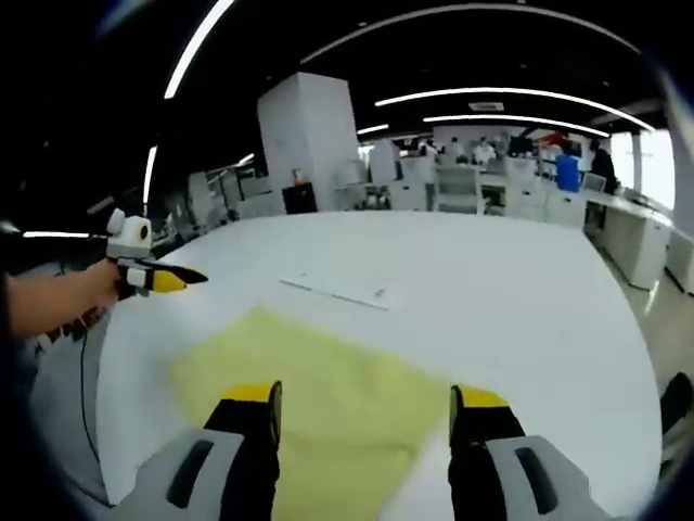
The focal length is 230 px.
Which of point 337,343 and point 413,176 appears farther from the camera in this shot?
point 413,176

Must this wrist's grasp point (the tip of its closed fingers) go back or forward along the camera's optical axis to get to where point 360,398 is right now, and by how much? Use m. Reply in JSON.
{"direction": "forward", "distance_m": 0.082}

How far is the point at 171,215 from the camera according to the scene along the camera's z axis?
13.207 ft

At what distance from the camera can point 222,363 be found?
27.8 cm

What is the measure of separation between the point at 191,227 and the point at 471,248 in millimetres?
5969

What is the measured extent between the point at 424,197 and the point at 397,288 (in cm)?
192.5

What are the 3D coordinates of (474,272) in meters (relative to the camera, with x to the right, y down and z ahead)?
(0.217, -0.011, 0.394)

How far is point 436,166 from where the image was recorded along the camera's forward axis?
6.030 ft

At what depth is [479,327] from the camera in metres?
0.272

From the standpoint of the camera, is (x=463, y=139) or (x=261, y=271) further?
(x=463, y=139)

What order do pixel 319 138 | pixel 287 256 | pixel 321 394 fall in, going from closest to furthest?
pixel 321 394 → pixel 287 256 → pixel 319 138

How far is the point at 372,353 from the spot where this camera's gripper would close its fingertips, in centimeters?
14.7

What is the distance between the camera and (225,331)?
1.154ft

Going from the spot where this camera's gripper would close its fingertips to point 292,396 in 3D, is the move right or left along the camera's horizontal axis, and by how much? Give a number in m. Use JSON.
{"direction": "left", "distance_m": 0.084}

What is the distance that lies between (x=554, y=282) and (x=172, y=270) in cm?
62.6

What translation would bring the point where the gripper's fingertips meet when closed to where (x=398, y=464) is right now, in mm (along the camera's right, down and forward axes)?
(21, 96, 14)

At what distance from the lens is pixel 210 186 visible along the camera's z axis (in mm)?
4590

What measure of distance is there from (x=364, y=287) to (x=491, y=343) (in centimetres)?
24.1

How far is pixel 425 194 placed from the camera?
6.702ft

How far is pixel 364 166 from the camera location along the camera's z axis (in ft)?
8.168

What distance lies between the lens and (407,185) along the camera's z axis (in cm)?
210.2

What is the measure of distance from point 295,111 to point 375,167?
1.417m

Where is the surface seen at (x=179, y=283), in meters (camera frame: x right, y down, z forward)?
(-0.245, 0.007, 0.245)

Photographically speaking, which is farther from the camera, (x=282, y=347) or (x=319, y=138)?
(x=319, y=138)

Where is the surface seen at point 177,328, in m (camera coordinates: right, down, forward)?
(-0.405, 0.110, 0.387)

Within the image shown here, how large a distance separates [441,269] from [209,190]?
6144 mm

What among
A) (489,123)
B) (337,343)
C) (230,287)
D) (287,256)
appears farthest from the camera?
(489,123)
